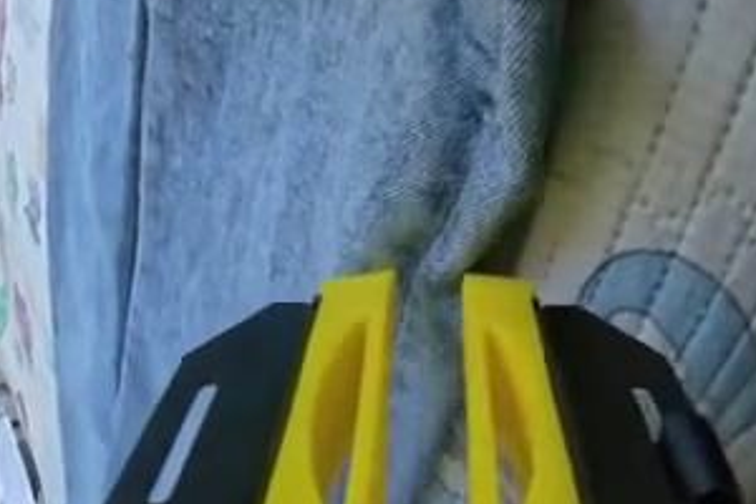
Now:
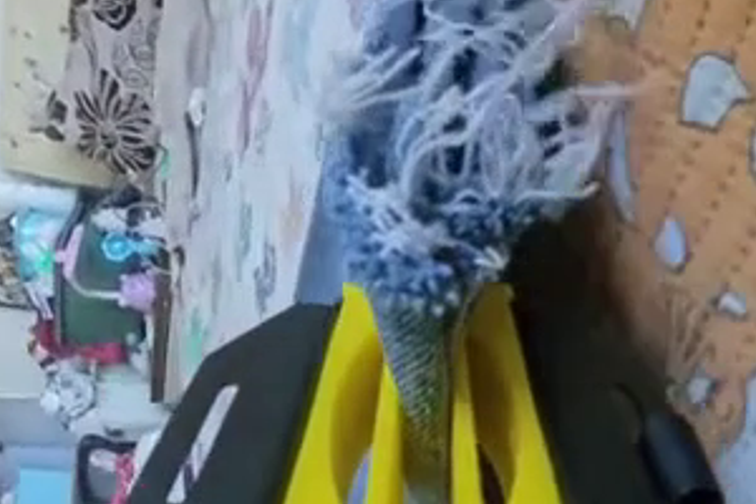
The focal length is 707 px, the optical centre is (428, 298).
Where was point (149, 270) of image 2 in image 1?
out of view
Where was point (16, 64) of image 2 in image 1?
out of view
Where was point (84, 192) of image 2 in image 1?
out of view
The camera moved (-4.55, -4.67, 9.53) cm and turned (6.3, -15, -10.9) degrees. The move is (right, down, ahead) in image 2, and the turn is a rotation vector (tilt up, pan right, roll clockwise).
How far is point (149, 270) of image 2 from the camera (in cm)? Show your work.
In image 1: out of view, so can't triangulate
Depth by eye ~ 189.7 cm
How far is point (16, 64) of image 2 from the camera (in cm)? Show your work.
In image 1: out of view, so can't triangulate
Depth by eye ~ 173.0 cm
